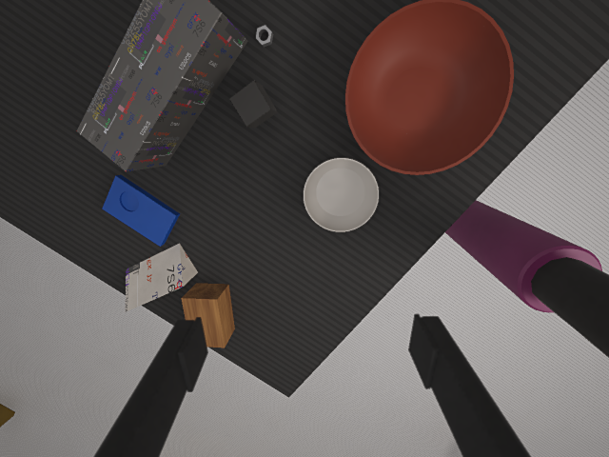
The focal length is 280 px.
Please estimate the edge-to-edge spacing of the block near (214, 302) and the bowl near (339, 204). 16.9 cm
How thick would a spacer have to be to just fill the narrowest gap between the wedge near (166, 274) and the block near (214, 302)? 1.4 cm
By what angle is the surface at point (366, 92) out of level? 38°
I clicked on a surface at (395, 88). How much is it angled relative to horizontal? 0°
